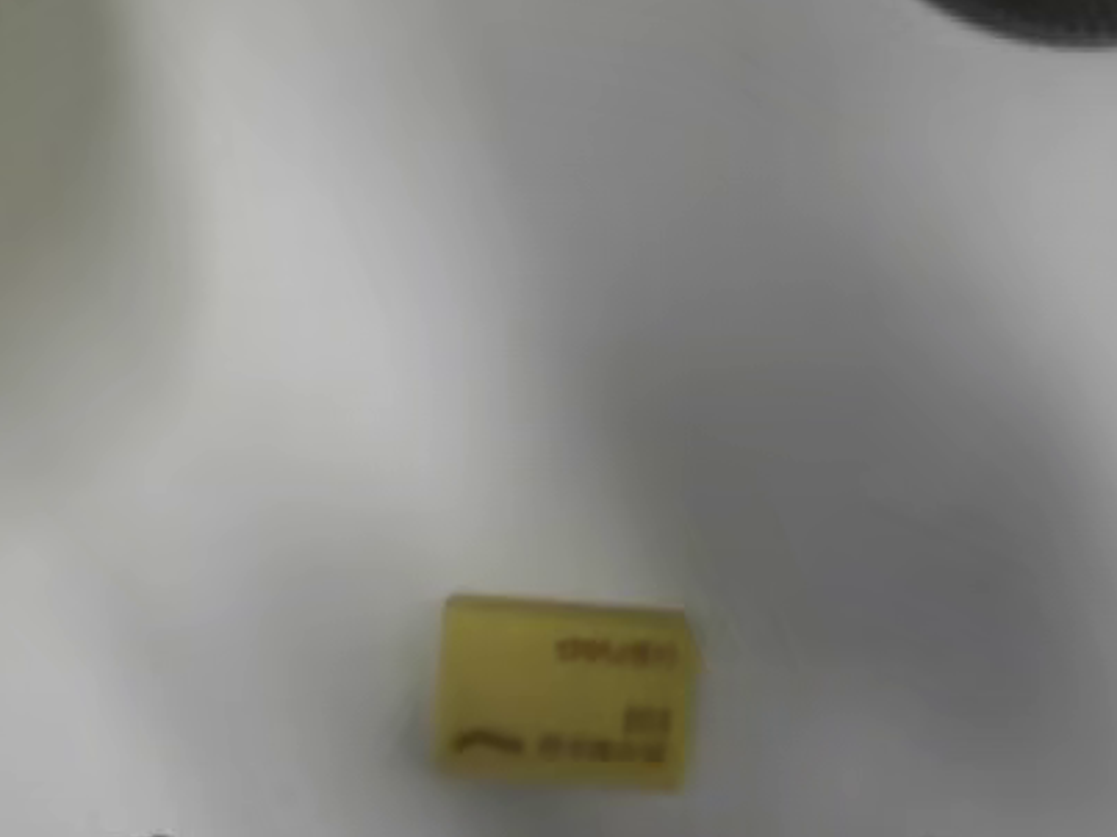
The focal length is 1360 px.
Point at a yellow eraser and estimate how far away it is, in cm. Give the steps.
Position in the image: (558, 691)
Endpoints: (438, 683), (692, 702)
Span in pixels = √((692 − 438)² + (702 − 683)²) = 255 px
Physical span ≈ 3.2 cm
Distance from the camera = focal length × physical span / span in pixels = 1360 × 3.2 / 255 = 17.1 cm
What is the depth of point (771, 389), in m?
0.176
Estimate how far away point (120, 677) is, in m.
0.182
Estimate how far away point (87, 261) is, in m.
0.174
